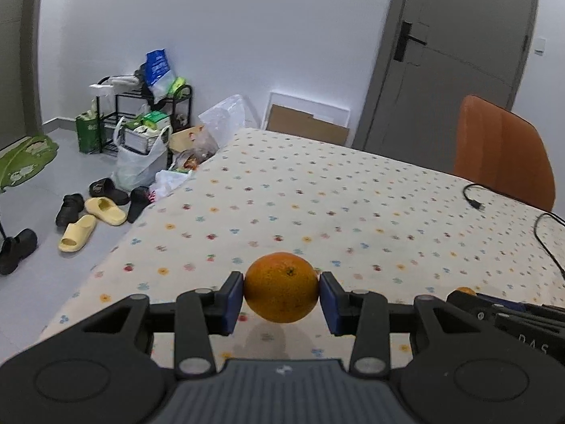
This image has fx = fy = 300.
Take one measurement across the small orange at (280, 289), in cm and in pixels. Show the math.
Actual size ~ 3.5 cm
Endpoints: (280, 252), (280, 323)
Size in pixels = 323 - 252 = 71 px
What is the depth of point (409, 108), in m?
1.471
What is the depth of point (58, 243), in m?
1.066
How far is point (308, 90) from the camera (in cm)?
154.0
